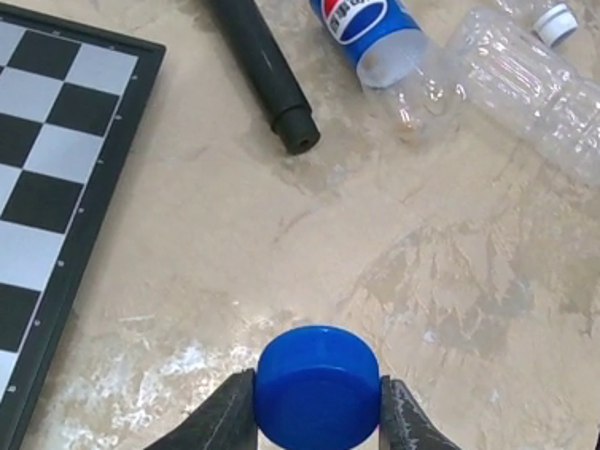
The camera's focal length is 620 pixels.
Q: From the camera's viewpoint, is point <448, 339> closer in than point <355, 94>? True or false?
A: True.
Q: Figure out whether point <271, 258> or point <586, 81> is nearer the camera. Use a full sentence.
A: Between point <586, 81> and point <271, 258>, the lens is nearest to point <271, 258>.
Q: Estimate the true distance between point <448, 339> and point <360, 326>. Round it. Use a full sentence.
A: The Euclidean distance from point <448, 339> to point <360, 326> measures 2 inches.
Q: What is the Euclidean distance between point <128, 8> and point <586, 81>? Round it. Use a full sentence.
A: The segment joining point <128, 8> and point <586, 81> has a length of 13 inches.
